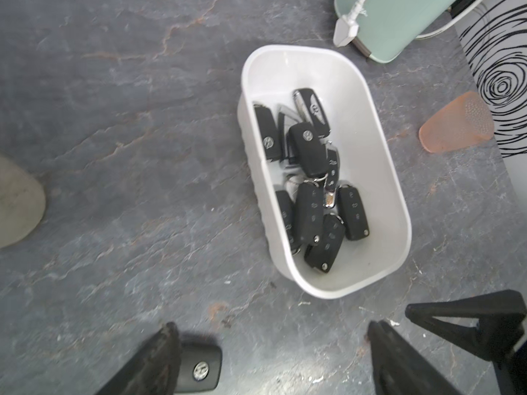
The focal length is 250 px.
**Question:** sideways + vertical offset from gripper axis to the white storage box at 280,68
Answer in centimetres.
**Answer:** 0.8 cm right and 7.7 cm up

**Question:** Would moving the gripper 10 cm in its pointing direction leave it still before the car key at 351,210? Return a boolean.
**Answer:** True

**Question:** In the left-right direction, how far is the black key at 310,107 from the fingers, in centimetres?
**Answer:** 4.7 cm right

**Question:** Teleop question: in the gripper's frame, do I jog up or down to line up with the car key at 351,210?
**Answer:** Down

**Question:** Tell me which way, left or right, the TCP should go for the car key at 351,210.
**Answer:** Right

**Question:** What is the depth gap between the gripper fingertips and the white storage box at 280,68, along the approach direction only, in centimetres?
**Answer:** 26.5 cm

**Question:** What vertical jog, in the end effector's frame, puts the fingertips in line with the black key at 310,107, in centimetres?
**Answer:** 3.4 cm up

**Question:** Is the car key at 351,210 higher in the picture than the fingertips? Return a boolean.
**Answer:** True

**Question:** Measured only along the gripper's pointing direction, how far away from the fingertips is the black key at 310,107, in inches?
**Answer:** 10.7 in

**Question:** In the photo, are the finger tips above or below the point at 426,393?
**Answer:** Above

